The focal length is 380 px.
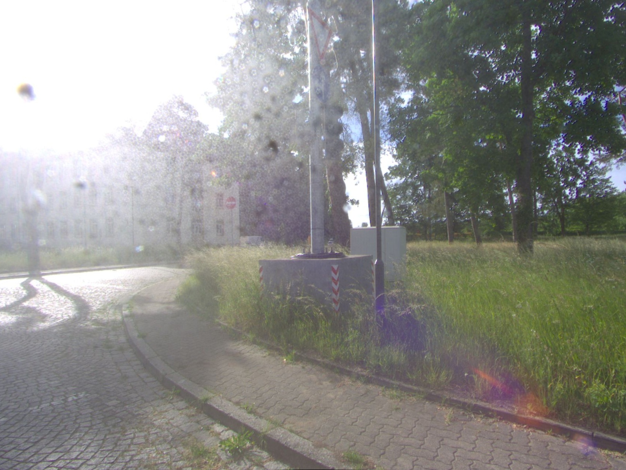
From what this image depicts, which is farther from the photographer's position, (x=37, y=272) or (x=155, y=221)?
(x=155, y=221)

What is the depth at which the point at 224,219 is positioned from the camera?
176 ft

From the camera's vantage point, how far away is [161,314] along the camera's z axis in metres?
7.96

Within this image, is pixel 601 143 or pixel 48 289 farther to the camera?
pixel 601 143

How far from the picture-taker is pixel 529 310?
4192 millimetres

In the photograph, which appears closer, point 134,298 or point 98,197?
point 134,298

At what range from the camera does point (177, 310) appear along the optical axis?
8410mm

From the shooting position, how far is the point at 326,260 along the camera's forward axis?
18.6 feet

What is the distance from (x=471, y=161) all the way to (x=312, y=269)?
13.0 metres

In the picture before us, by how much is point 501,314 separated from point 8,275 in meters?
21.2

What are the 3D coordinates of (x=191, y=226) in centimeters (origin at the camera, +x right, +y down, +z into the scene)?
(-1520, -102, 4814)

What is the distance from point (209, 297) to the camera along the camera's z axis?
815 cm

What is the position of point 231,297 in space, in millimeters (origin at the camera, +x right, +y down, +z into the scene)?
(-1436, 1052, 6743)

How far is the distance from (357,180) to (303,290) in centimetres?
542

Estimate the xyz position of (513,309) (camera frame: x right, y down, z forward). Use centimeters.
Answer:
(257, 92, 487)

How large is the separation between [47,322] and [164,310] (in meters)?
2.12

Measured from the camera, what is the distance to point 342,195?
1280 cm

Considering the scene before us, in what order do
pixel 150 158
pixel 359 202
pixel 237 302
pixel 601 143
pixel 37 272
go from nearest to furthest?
1. pixel 237 302
2. pixel 601 143
3. pixel 37 272
4. pixel 359 202
5. pixel 150 158

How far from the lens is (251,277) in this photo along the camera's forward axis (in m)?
5.71

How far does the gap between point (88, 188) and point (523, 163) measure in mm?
47127

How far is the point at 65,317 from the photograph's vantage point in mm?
8186

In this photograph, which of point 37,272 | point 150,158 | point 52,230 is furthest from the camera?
point 52,230

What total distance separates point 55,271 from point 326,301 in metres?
19.7
